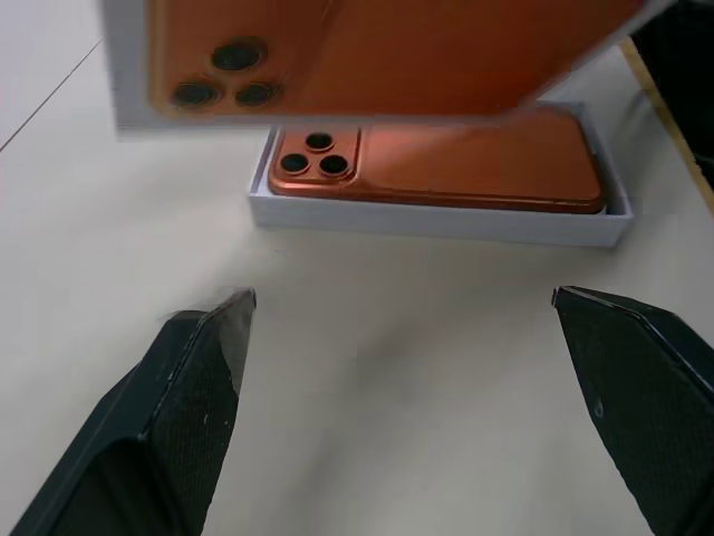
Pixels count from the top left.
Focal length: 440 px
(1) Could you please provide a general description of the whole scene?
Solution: A copper-orange phone with three camera lenses lies in an open white box on a pale surface. Above it, a white-edged lid bearing a similar orange phone image partly blocks the view. Dark gripper fingers extend into the picture from the lower left and lower right.
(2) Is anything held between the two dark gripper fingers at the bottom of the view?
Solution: No, the two fingers are apart and nothing is visible between them.
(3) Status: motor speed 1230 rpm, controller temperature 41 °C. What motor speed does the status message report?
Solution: 1230 rpm
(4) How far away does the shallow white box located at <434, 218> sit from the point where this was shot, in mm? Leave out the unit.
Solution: 190
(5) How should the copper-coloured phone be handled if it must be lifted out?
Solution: It should be gripped gently by its side edges, avoiding pressure on the camera lenses.
